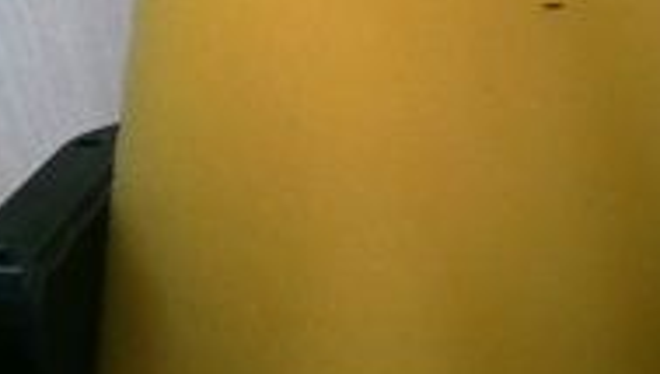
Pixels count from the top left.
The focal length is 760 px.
Find the distance between the sponge located at [462, 145] and the camera. No need to be exact. Write numbers in words.
=> six centimetres
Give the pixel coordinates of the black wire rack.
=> no black wire rack visible
